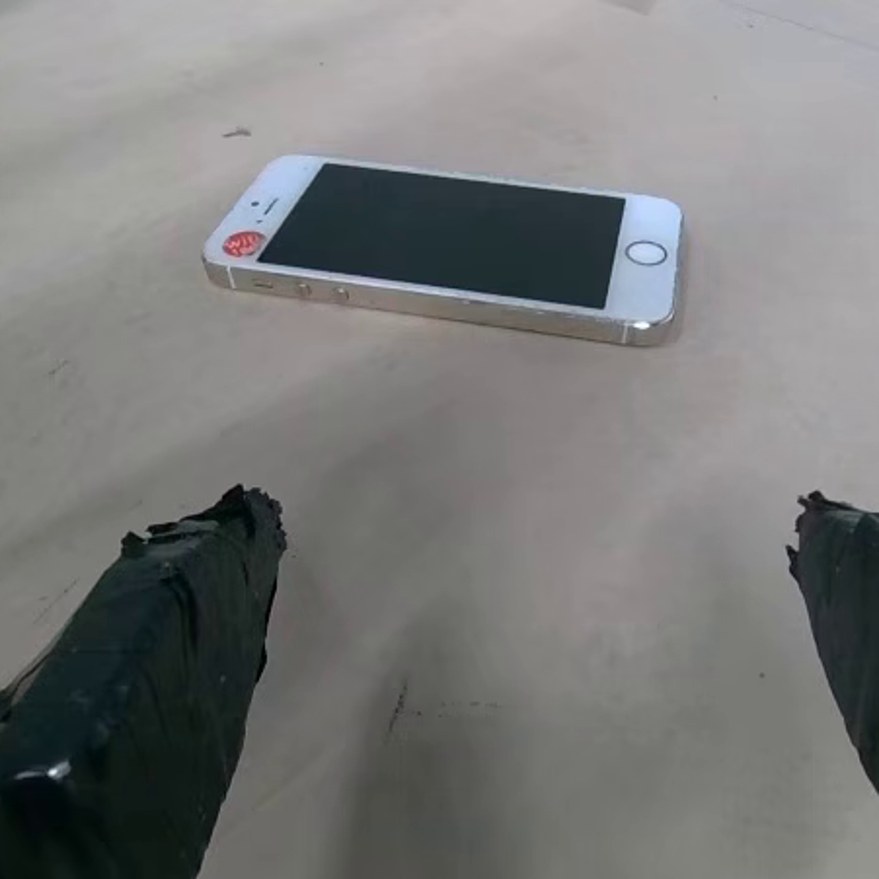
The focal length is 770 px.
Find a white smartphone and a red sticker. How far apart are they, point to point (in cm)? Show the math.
White smartphone: at (445, 244), depth ~ 19.3 cm
Red sticker: at (242, 244), depth ~ 19.3 cm
Difference in the image plane ~ 5.1 cm
Depth difference = 19.3 - 19.3 = 0.0 cm
Straight-line distance = sqrt(difference in the image plane**2 + depth difference**2) = sqrt(5.1**2 + 0.0**2) = 5.1 cm
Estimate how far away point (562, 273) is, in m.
0.186
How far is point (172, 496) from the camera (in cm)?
14.8
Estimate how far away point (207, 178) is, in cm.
22.3
